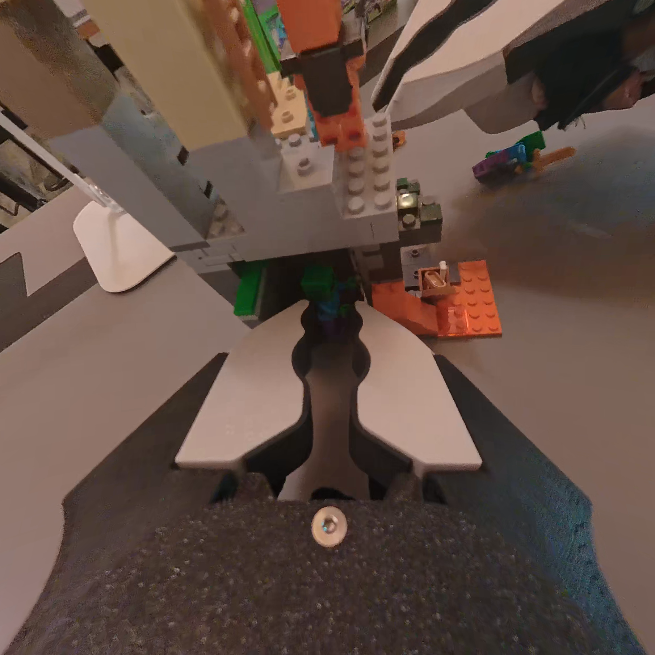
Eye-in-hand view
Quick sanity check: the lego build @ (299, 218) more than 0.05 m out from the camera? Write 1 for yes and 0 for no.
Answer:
1
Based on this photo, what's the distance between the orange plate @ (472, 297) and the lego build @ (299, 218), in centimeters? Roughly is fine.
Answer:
Around 12 cm.
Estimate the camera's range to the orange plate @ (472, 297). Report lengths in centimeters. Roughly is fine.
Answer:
16 cm, roughly.
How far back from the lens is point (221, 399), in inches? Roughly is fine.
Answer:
That's 3 in.
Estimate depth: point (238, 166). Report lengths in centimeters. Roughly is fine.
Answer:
About 7 cm.
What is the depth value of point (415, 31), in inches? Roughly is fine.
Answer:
About 5 in from the camera.
